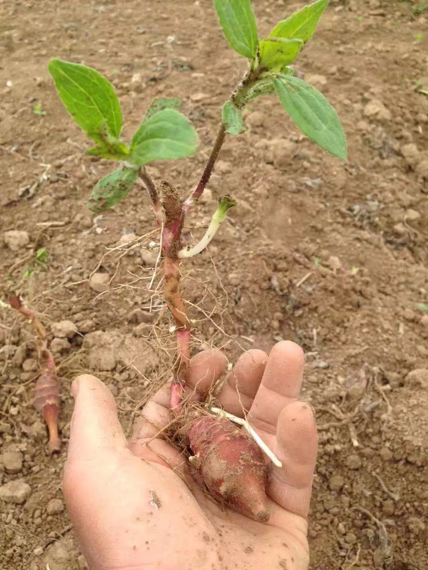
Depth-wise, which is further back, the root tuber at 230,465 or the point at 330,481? The point at 330,481, I'd say.
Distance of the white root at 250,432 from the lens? Roughly 44.4 centimeters from the viewpoint.
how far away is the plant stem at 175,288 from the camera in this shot Estimated at 43.0 centimeters.
